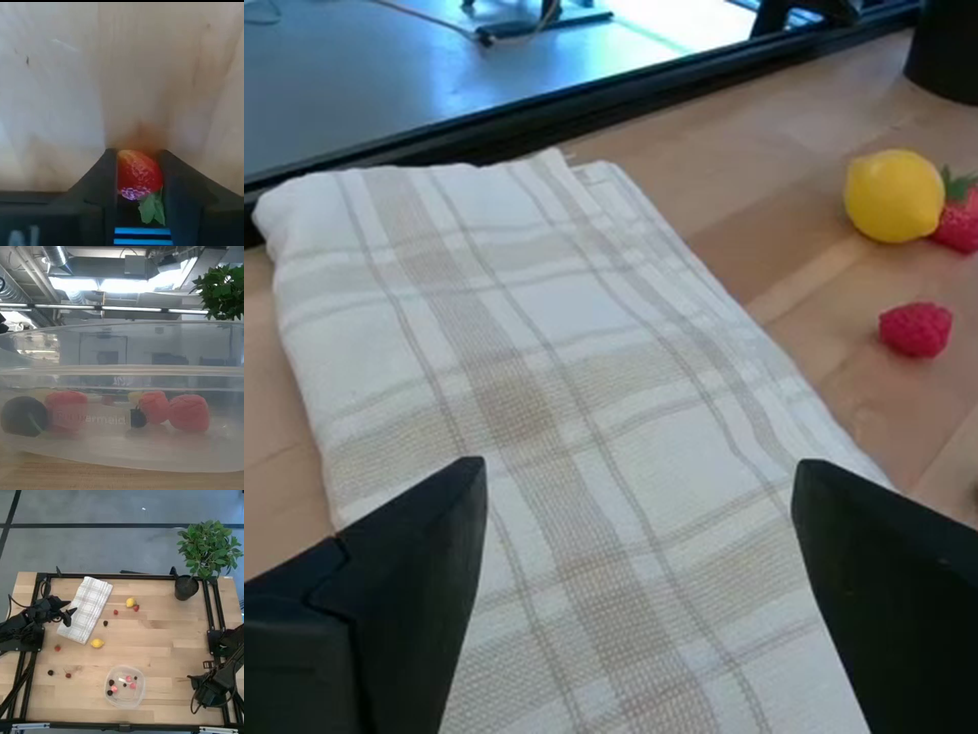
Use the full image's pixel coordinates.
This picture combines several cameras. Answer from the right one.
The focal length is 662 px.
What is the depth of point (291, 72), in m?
2.193
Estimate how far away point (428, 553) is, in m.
0.080
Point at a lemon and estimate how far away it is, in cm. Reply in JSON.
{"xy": [893, 194], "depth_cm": 32.5}
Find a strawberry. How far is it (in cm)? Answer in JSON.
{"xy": [960, 215], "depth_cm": 33.7}
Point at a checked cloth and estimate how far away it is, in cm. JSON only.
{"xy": [517, 368], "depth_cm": 22.5}
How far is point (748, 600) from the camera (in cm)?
18.2
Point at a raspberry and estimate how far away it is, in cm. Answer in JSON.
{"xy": [915, 325], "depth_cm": 27.8}
